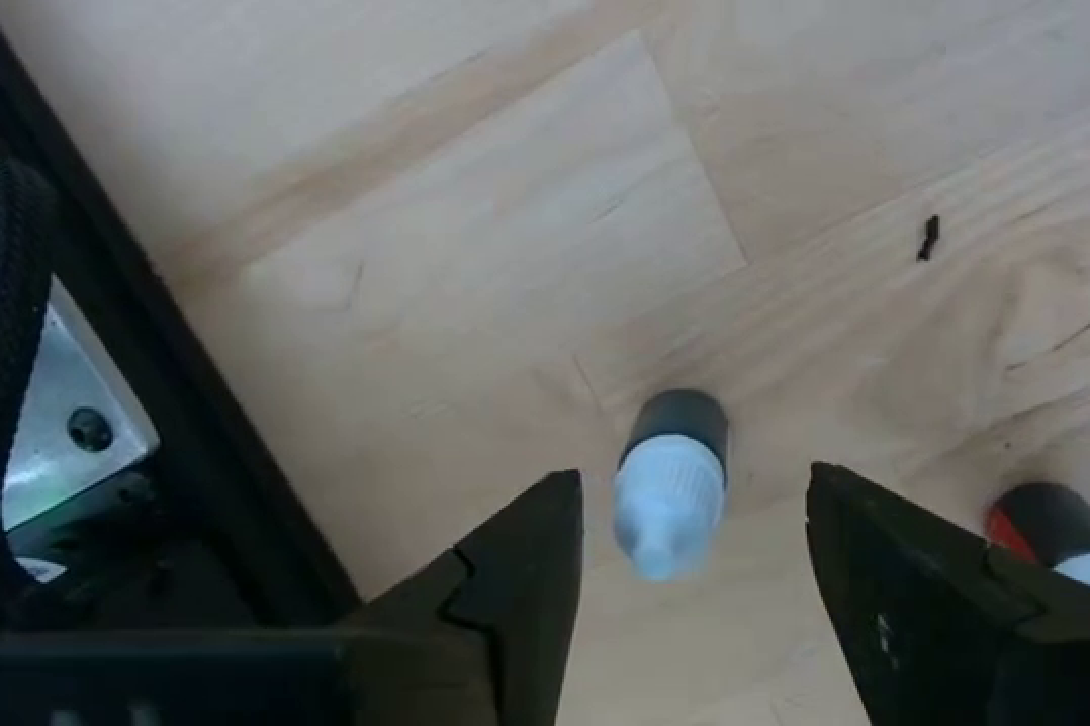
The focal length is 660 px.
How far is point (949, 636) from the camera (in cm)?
6.5
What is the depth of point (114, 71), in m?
0.131
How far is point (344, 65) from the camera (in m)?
0.123
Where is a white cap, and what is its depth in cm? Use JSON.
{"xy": [670, 482], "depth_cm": 10.9}
